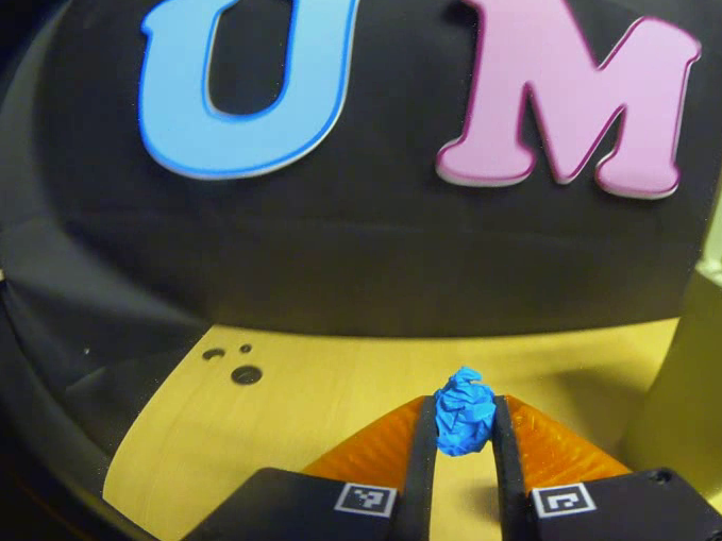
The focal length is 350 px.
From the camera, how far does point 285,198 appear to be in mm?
415

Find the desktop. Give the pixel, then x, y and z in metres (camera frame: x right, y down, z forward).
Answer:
(308, 390), at (-0.088, 0.202, 0.484)

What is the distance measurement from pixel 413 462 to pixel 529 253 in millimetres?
406

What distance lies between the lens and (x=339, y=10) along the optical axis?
0.28m

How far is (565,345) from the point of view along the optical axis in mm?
501

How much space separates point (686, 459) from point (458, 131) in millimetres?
470

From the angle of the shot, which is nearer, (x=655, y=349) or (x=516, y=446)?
(x=516, y=446)

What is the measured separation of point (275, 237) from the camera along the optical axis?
45.2cm

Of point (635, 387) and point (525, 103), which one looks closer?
point (525, 103)

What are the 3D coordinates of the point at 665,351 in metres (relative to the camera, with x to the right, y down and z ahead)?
(0.523, 0.182, 0.411)

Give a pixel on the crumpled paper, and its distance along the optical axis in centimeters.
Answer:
[464, 410], 11.8 centimeters

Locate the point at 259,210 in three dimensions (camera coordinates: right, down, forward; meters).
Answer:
(-0.136, -0.084, 0.430)

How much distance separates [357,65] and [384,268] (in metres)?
0.29

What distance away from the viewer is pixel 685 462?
0.16m

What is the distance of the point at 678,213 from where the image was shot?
327 millimetres

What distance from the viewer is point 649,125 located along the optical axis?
0.28 m

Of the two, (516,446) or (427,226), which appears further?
(427,226)

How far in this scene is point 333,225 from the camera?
43.0 centimetres

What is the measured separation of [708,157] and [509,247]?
357mm
